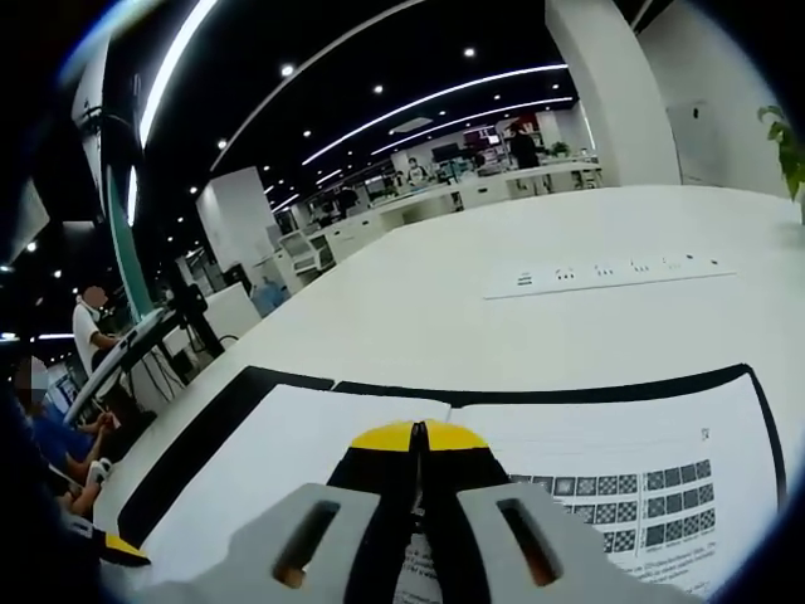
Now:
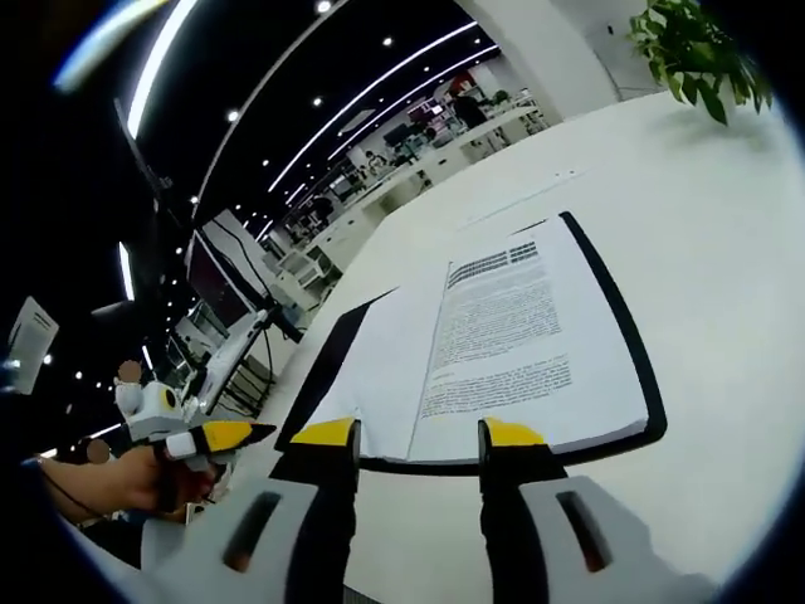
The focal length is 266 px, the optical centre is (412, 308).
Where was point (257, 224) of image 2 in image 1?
[281, 193]
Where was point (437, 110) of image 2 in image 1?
[493, 139]
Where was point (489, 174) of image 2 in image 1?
[554, 215]
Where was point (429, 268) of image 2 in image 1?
[400, 375]
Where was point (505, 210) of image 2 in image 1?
[602, 294]
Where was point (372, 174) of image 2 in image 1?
[408, 183]
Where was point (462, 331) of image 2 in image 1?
out of view
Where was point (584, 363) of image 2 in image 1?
out of view
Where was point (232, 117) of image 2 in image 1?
[285, 74]
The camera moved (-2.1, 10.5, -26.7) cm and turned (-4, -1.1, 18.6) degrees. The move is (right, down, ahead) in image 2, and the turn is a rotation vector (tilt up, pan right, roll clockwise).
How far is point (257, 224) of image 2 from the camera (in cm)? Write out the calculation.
Match in image 1: (281, 193)
Lens distortion: too large to triangulate
Depth: about 504.2 cm
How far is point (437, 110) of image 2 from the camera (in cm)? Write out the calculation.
Match in image 1: (493, 139)
Lens distortion: too large to triangulate
Depth: about 393.6 cm
